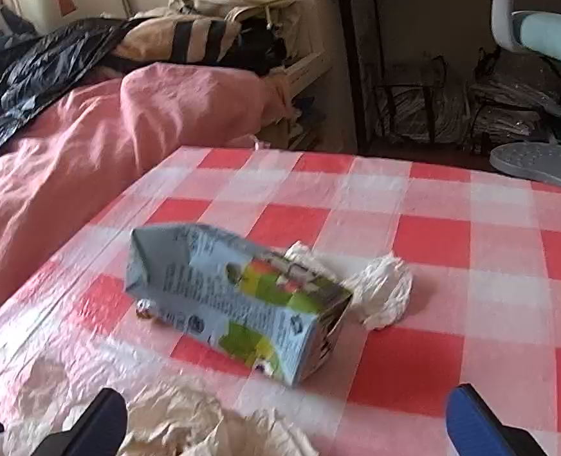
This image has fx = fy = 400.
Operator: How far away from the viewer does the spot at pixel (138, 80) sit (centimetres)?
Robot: About 57.7cm from the camera.
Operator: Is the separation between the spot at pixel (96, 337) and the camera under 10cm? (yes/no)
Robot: no
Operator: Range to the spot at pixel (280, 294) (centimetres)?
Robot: The depth is 18.0cm.
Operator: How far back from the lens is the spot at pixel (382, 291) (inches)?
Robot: The depth is 9.1in.
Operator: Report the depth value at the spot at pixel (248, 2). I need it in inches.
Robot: The depth is 32.6in.
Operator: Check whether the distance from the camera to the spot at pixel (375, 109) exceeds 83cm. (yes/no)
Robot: yes
